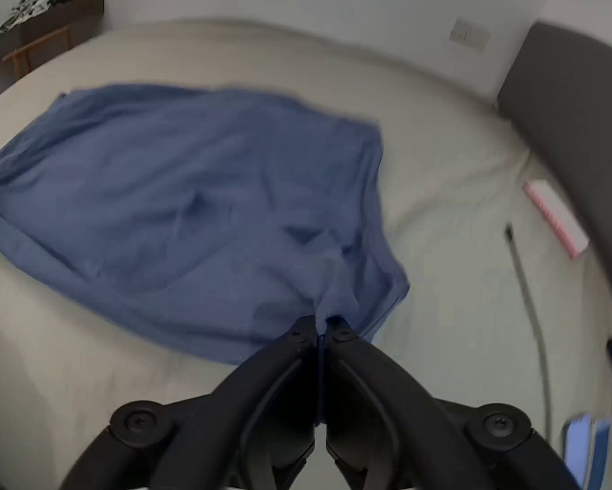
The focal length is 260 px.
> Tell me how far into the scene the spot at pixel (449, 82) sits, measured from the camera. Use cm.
Around 84.5 cm
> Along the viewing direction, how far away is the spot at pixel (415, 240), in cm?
Around 29.2 cm
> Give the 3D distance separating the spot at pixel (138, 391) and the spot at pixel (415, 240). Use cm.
Around 32.2 cm
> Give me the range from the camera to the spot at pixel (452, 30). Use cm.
Around 69.8 cm
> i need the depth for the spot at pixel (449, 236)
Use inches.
Around 12.1 in
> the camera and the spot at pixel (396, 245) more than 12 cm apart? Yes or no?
Yes
